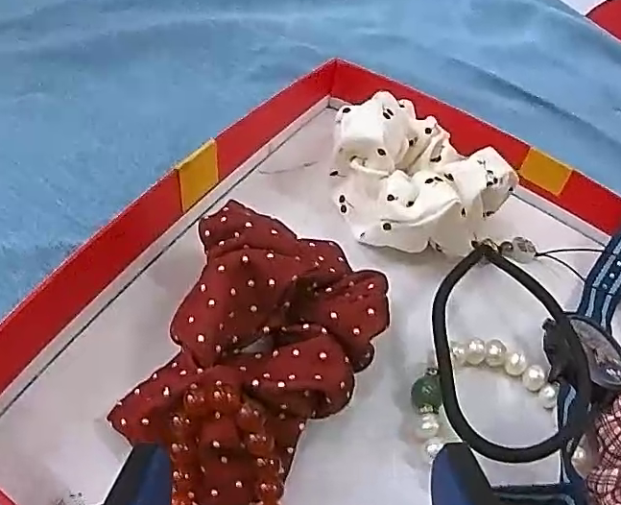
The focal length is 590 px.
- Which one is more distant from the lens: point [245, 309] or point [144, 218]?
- point [144, 218]
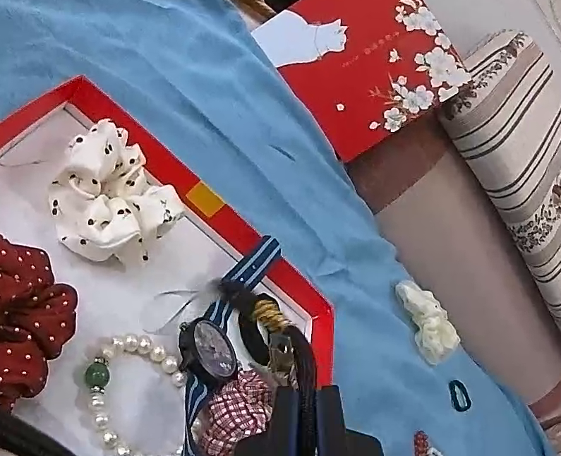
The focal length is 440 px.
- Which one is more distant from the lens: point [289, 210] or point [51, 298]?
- point [289, 210]
